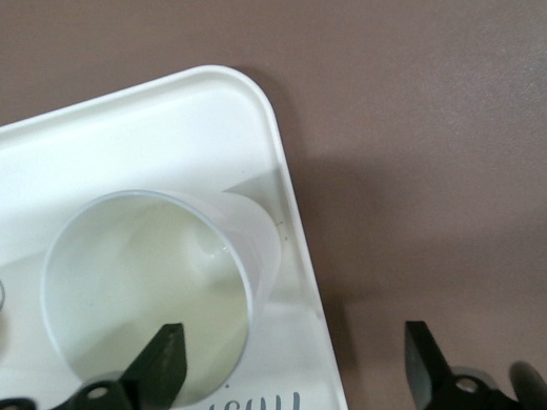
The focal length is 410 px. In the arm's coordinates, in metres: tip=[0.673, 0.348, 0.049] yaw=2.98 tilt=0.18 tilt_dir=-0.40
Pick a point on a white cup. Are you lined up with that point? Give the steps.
White cup: pixel (144, 260)
Spot straight below the gripper: (314, 293)
Error right in the image ≈ -0.079 m
Error up in the image ≈ 0.022 m
Image right, in the arm's axes = (cos(yaw), sin(yaw)) = (cos(2.98), sin(2.98)) = (-0.987, 0.161)
Image up, in the arm's axes = (-sin(yaw), cos(yaw)) = (-0.161, -0.987)
Move = error right × image right + error up × image up = -0.079 × (-0.987, 0.161) + 0.022 × (-0.161, -0.987) = (0.074, -0.034) m
Target = tip + move = (0.673, 0.348) + (0.074, -0.034) = (0.747, 0.314) m
Distance to move = √(0.074² + (-0.034)²) = 0.081 m
Lined up (within 0.02 m)? 0.081 ≥ 0.02, so no
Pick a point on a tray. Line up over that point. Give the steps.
Tray: pixel (194, 131)
Spot straight below the gripper: (314, 293)
Error right in the image ≈ -0.063 m
Error up in the image ≈ 0.084 m
Image right, in the arm's axes = (cos(yaw), sin(yaw)) = (cos(2.98), sin(2.98)) = (-0.987, 0.161)
Image up, in the arm's axes = (-sin(yaw), cos(yaw)) = (-0.161, -0.987)
Move = error right × image right + error up × image up = -0.063 × (-0.987, 0.161) + 0.084 × (-0.161, -0.987) = (0.049, -0.093) m
Target = tip + move = (0.673, 0.348) + (0.049, -0.093) = (0.722, 0.255) m
Distance to move = √(0.049² + (-0.093)²) = 0.105 m
Lined up to begin with (within 0.02 m)? 0.105 ≥ 0.02, so no
